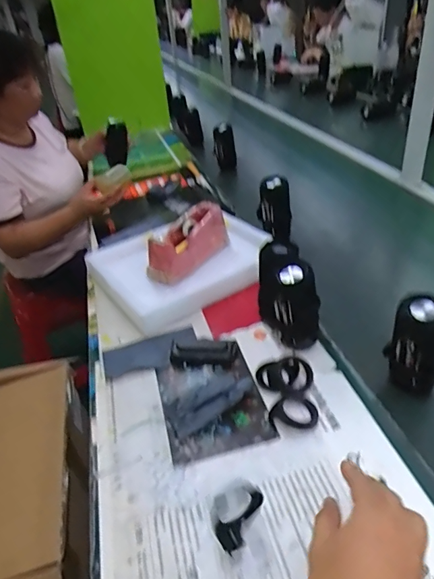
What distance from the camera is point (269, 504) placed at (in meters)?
0.498

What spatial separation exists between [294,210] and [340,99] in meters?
1.453

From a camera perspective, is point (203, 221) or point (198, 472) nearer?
point (198, 472)

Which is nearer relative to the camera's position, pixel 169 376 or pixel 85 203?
pixel 169 376

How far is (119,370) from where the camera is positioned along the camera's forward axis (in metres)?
0.715

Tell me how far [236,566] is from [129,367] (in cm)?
35.4

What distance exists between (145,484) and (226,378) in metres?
0.177

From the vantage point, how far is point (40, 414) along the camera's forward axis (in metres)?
0.778

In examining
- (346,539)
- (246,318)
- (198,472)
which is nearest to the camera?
(346,539)

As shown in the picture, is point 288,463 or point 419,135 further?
point 419,135

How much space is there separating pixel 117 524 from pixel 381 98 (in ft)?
7.419

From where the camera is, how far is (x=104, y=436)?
59.6cm

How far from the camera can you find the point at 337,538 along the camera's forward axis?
1.050 ft

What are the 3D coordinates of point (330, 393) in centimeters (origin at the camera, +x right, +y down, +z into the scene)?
(16.5, 15.1, 62.3)

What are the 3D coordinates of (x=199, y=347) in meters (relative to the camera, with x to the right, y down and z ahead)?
(-0.029, 0.092, 0.686)

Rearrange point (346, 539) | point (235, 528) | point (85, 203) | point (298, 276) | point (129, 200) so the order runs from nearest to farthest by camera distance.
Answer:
point (346, 539) < point (235, 528) < point (298, 276) < point (85, 203) < point (129, 200)

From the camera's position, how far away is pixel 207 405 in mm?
595

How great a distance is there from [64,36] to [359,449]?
1.650 metres

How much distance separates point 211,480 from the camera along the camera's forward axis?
0.524 meters

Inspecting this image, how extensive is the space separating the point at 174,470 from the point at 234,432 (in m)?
0.095

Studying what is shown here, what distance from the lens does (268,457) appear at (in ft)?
1.801

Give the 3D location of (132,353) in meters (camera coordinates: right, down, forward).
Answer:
(-0.146, 0.111, 0.740)

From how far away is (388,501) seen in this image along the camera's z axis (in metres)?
0.348
